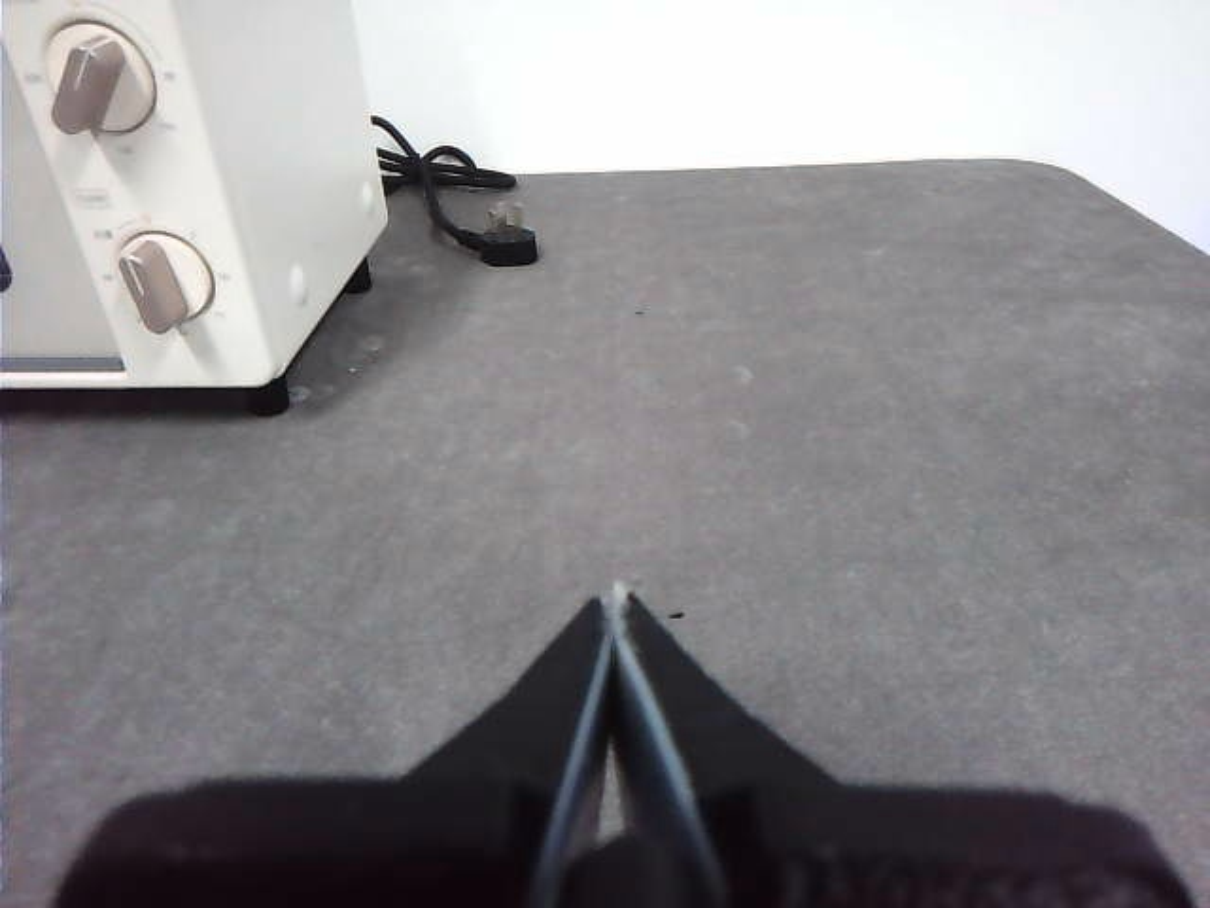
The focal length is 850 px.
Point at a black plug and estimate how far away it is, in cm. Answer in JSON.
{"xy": [511, 244], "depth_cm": 55.8}
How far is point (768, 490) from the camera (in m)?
0.35
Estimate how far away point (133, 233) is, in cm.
32.7
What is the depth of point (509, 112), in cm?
70.5
